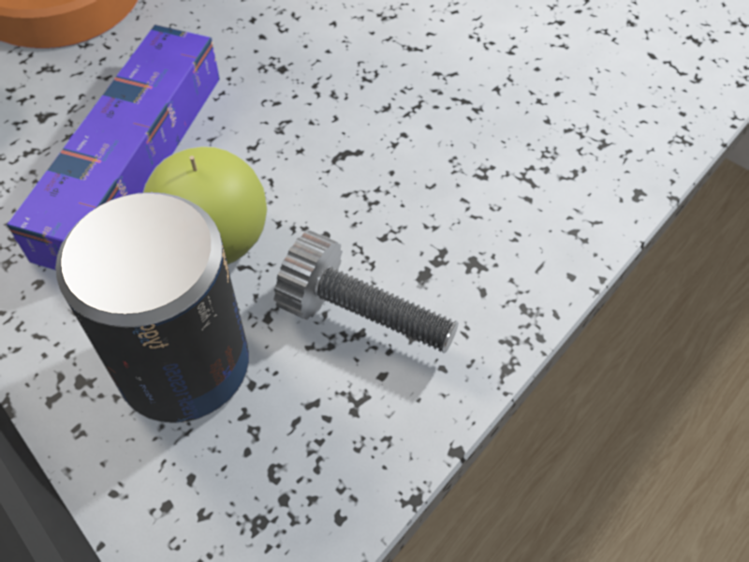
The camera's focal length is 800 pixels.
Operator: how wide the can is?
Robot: 72 millimetres
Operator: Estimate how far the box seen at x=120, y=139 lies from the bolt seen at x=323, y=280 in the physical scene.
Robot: 163 millimetres
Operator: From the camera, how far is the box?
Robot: 494 millimetres
